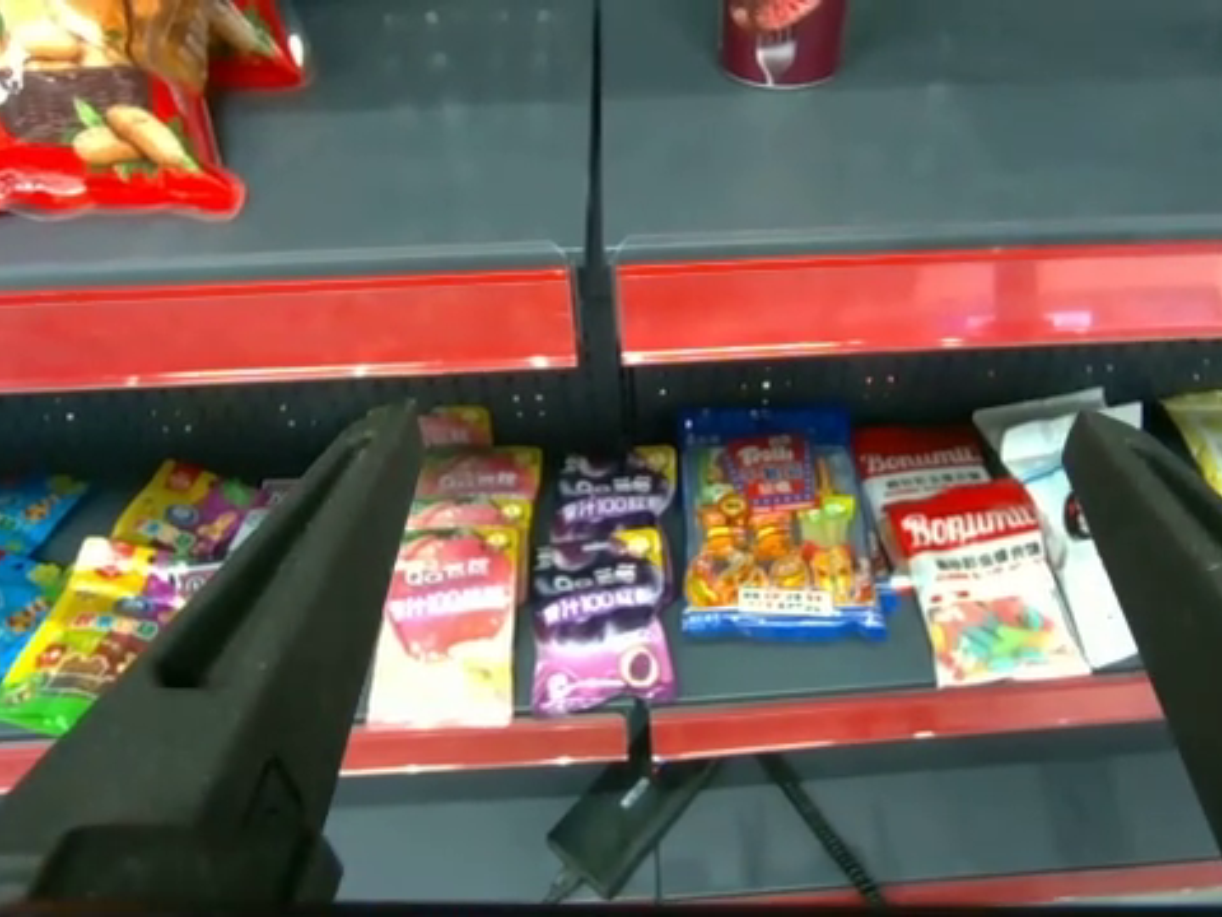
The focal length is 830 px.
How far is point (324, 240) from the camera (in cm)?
32.0
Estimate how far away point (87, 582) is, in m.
0.687
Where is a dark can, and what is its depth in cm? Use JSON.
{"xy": [780, 42], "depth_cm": 39.5}
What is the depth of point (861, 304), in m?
0.323
